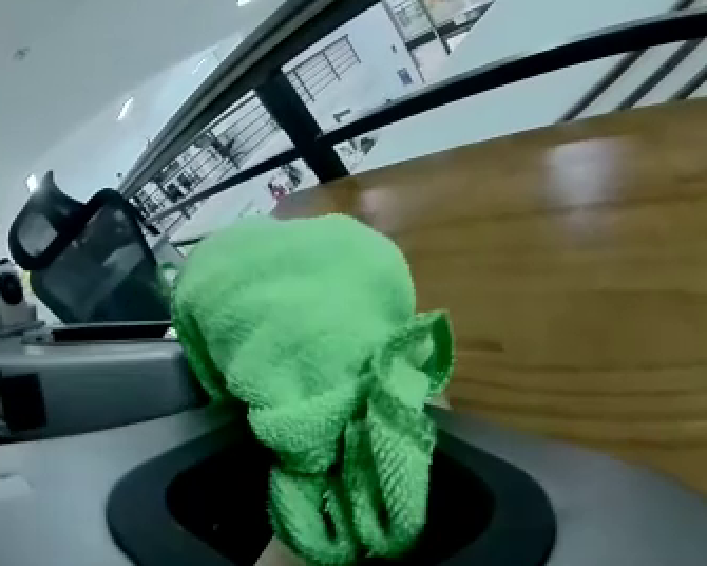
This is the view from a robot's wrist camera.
Which lies at the greater depth: the bunched green cloth at pixel (296, 345) or the point at (96, 47)?
Answer: the point at (96, 47)
Which lies at the greater depth: the point at (594, 258) or the point at (311, 235)?
Answer: the point at (594, 258)
Which lies at the greater depth: the point at (368, 349) or the point at (277, 34)?
Answer: the point at (277, 34)
